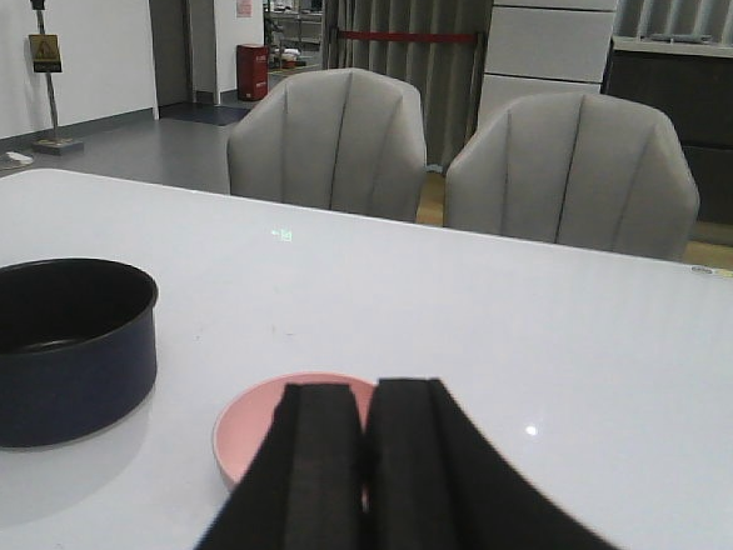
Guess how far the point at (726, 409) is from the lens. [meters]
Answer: 0.568 meters
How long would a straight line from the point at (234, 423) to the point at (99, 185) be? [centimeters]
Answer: 78.8 centimeters
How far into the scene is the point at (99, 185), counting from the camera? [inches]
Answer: 41.9 inches
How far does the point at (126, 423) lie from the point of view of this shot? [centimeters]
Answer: 49.3 centimeters
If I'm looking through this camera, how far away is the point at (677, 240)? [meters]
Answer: 1.172 meters
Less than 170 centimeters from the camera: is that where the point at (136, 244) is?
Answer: Yep
